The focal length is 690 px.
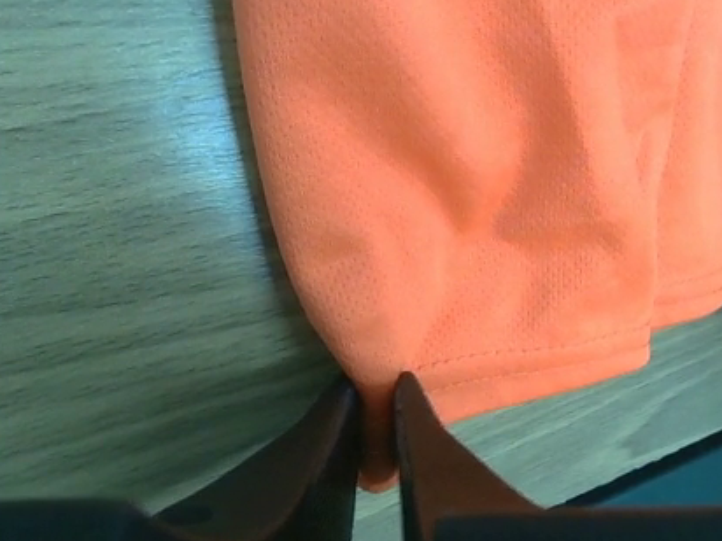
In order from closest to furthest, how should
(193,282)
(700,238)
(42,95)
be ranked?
(42,95), (193,282), (700,238)

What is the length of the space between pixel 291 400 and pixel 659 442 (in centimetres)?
14.8

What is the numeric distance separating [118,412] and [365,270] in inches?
2.07

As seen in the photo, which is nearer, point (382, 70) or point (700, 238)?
point (382, 70)

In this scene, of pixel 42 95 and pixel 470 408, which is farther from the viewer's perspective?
pixel 470 408

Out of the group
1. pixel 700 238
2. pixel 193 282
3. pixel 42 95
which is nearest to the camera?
pixel 42 95

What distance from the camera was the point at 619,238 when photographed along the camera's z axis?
0.493ft

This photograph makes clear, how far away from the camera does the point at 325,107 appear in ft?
0.384

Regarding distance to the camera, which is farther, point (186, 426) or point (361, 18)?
point (186, 426)

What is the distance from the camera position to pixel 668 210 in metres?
0.170

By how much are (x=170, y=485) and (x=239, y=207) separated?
0.060m

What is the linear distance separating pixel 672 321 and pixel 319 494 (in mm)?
142

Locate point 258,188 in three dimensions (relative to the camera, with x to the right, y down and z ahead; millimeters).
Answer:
(-18, -14, 123)

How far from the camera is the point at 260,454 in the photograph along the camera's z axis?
0.321ft

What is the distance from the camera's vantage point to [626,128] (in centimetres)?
14.7

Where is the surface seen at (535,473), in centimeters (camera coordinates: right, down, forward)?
(5.2, 6.1, 20.0)

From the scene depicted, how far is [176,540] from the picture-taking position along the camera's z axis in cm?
4.0

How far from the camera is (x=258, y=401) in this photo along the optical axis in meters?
0.142

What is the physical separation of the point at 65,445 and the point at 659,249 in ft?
0.475

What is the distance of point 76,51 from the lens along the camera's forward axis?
0.102 meters

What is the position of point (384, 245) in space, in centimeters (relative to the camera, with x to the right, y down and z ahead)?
(0.5, -0.5, 13.1)

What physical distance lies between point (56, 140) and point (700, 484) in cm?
25.3

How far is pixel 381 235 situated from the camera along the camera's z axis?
0.426 feet
